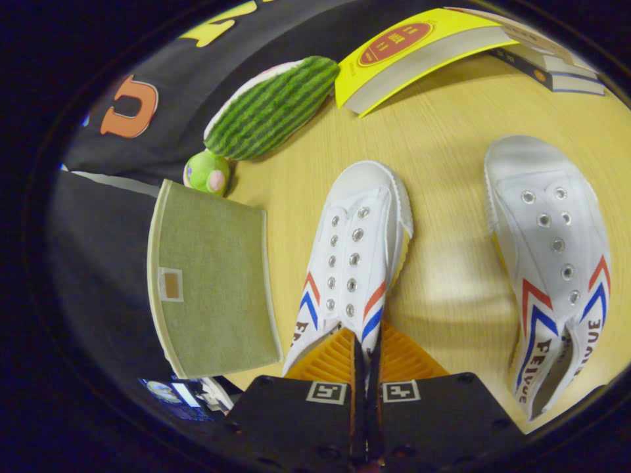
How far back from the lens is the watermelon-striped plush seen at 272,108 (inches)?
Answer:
9.8 inches
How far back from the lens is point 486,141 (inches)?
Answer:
5.1 inches
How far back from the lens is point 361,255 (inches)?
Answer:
4.7 inches
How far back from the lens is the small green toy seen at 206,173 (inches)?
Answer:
16.4 inches
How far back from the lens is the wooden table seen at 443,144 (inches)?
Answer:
6.3 inches
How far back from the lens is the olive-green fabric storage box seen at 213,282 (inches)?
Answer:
9.0 inches
